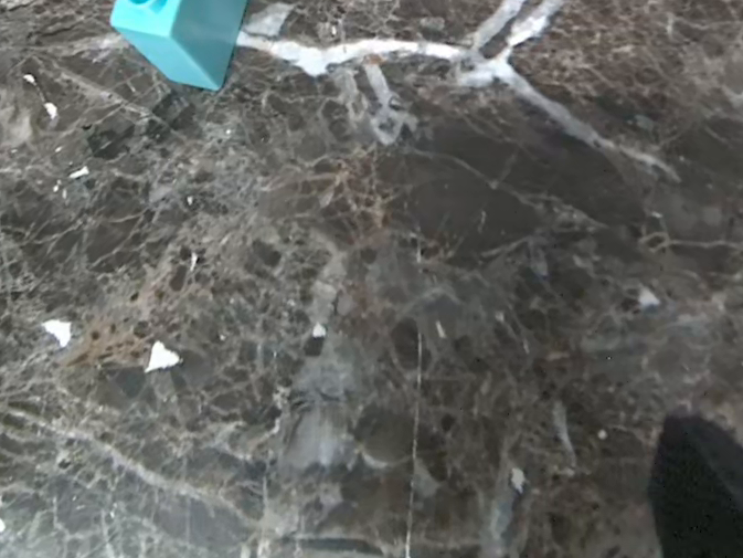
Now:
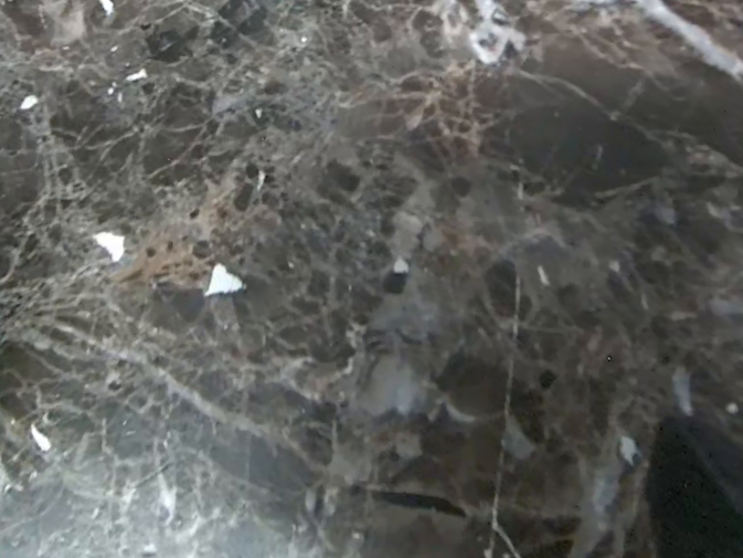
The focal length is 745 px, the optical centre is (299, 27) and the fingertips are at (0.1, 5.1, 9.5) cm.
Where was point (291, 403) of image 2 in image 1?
[225, 465]
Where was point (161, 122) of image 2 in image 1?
[103, 214]
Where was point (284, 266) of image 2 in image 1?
[216, 339]
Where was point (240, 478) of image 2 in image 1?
[181, 541]
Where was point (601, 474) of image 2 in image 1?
[496, 504]
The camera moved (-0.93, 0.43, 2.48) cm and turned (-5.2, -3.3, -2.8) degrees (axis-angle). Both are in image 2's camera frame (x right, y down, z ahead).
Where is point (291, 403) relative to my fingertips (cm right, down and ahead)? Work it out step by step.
Same point in image 1: (225, 465)
Lens distortion: small
Corrected for the turn = (225, 465) rotated by (5.2, 3.3, 2.8) degrees = (252, 374)
Parallax in x = 252 - 291 = -39 px
Pixels from centre = 252 - 299 = -47 px
Depth = (focal length * move right - pixels from centre * move ahead) / parallax = (745 * (-0.93) - (-47) * 2.48) / (-39) = (-692.85 - (-116.56)) / (-39) = -576.29 / (-39) = 14.8 cm
Right of the camera ≈ -0.2 cm
Down from the camera ≈ 7.0 cm
From the fingertips = (right, down, depth) - fingertips = (-0.2, 7.0, 14.8) - (0.1, 5.1, 9.5) = (-0.3, 1.9, 5.3) cm
Is that point where the fingertips would close? no
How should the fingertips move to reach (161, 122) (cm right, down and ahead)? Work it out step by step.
Same point in image 1: (103, 214)
Lens distortion: small
Corrected for the turn = (103, 214) rotated by (5.2, 3.3, 2.8) degrees = (144, 133)
Parallax in x = 144 - 161 = -17 px
Pixels from centre = 144 - 299 = -155 px
Depth = (focal length * move right - pixels from centre * move ahead) / parallax = (745 * (-0.93) - (-155) * 2.48) / (-17) = (-692.85 - (-384.4)) / (-17) = -308.45 / (-17) = 18.1 cm
Right of the camera = (x - centre x) * depth / focal length = (161 - 299) * 18.1 / 745 = -3.4 cm
Down from the camera = (y - centre y) * depth / focal length = (122 - 27) * 18.1 / 745 = 2.3 cm
From the fingertips = (right, down, depth) - fingertips = (-3.4, 2.3, 18.1) - (0.1, 5.1, 9.5) = (-3.5, -2.8, 8.6) cm
Is that point where the fingertips would close? no
